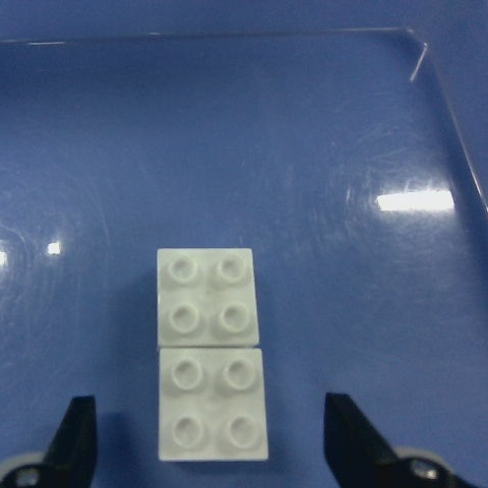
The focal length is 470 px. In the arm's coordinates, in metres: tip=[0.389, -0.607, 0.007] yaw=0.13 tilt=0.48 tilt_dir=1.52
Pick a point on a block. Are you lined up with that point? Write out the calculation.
Block: pixel (210, 386)
Where the gripper would land: (209, 417)
Offset right in the picture: about -0.002 m
Offset up in the picture: about 0.008 m
Picture right, in the arm's axes = (cos(yaw), sin(yaw)) = (cos(0.13), sin(0.13)) = (0.992, 0.130)
Picture up, in the arm's axes = (-sin(yaw), cos(yaw)) = (-0.130, 0.992)
Move = offset right * picture right + offset up * picture up = -0.002 * (0.992, 0.130) + 0.008 * (-0.130, 0.992) = (-0.003, 0.008) m
New position = tip + move = (0.389, -0.607) + (-0.003, 0.008) = (0.386, -0.599) m
Distance to move = sqrt((-0.003)^2 + 0.008^2) = 0.009 m
Lined up (within 0.02 m)? 0.009 < 0.02, so yes
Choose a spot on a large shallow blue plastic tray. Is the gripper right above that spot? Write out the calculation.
Large shallow blue plastic tray: pixel (37, 142)
Where the gripper would land: (209, 417)
Offset right in the picture: about -0.067 m
Offset up in the picture: about 0.107 m
Picture right, in the arm's axes = (cos(yaw), sin(yaw)) = (cos(0.13), sin(0.13)) = (0.992, 0.130)
Picture up, in the arm's axes = (-sin(yaw), cos(yaw)) = (-0.130, 0.992)
Move = offset right * picture right + offset up * picture up = -0.067 * (0.992, 0.130) + 0.107 * (-0.130, 0.992) = (-0.080, 0.097) m
New position = tip + move = (0.389, -0.607) + (-0.080, 0.097) = (0.309, -0.510) m
Distance to move = sqrt((-0.080)^2 + 0.097^2) = 0.126 m
Lined up (within 0.02 m)? 0.126 >= 0.02, so no
